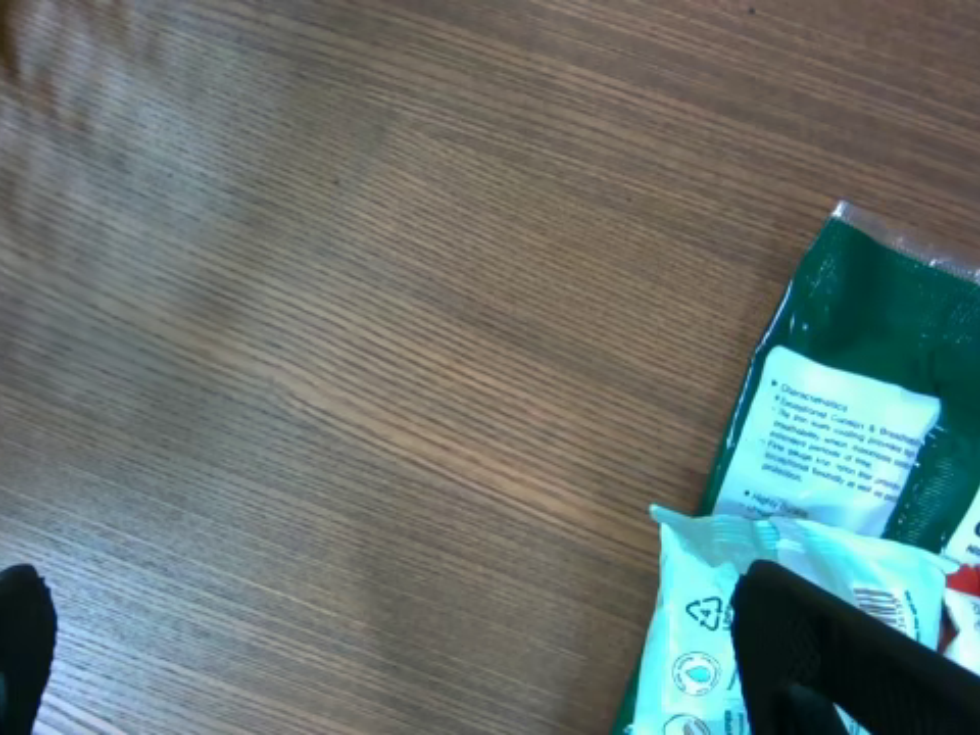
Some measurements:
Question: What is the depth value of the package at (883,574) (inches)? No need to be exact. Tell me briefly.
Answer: About 7 in.

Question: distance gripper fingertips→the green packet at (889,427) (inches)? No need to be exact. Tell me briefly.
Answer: Estimated at 7 in.

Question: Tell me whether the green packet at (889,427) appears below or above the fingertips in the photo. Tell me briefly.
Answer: The green packet at (889,427) appears above the fingertips in the photo.

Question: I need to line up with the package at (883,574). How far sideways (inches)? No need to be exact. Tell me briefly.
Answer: Roughly 5 in right.

